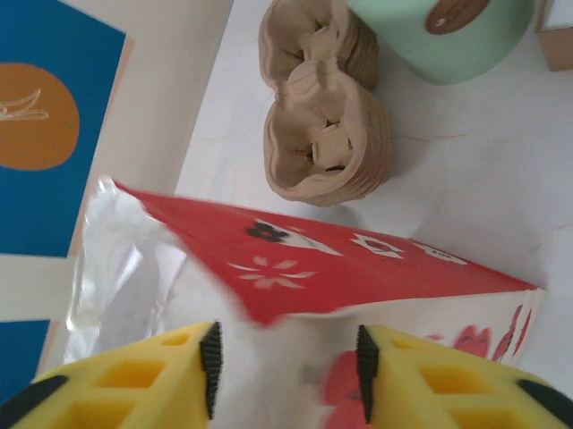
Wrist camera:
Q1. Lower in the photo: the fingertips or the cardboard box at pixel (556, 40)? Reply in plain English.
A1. In the photo, the fingertips appear lower than the cardboard box at pixel (556, 40).

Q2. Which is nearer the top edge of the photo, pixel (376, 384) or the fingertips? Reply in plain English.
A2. The fingertips are nearer the top of the photo than pixel (376, 384).

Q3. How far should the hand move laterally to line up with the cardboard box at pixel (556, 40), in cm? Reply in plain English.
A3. The lateral shift required before the jaws line up with the cardboard box at pixel (556, 40) is 17.4 cm to the right.

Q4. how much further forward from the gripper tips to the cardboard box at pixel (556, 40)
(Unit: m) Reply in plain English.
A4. Moving straight along its axis, the tool tip reaches the level of the cardboard box at pixel (556, 40) after 0.187 m.

